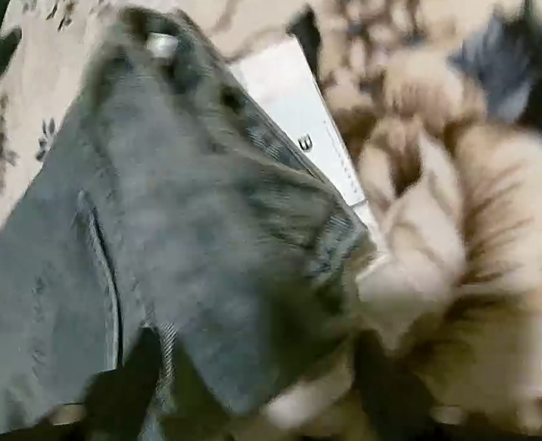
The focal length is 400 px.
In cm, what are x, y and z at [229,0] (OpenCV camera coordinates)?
(-2.8, -15.7, 25.0)

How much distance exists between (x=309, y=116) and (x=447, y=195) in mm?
72

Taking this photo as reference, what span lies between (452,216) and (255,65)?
0.122m

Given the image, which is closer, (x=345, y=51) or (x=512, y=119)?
(x=512, y=119)

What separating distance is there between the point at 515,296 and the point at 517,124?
0.074 meters

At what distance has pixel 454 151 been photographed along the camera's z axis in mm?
164

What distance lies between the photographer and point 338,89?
0.198m

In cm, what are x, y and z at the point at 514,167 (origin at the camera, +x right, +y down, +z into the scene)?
(10.6, -2.3, 14.8)

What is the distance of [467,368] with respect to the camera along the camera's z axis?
5.97 inches

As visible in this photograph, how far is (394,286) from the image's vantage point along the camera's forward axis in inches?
6.04

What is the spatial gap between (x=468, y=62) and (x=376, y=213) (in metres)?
0.087

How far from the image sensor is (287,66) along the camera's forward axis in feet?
0.618

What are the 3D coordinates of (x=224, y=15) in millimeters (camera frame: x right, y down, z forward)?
(-31, -144, 251)

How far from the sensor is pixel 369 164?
17.2 cm

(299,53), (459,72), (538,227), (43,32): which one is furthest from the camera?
(43,32)

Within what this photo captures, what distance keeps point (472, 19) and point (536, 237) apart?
0.354ft

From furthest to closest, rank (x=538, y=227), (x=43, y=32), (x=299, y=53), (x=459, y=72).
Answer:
(x=43, y=32), (x=299, y=53), (x=459, y=72), (x=538, y=227)

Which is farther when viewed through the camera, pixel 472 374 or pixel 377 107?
pixel 377 107

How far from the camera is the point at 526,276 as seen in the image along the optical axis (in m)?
0.141

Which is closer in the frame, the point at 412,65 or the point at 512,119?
the point at 512,119

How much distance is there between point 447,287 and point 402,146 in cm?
6.6

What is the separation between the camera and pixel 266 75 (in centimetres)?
19.1

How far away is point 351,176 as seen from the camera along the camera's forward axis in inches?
6.55
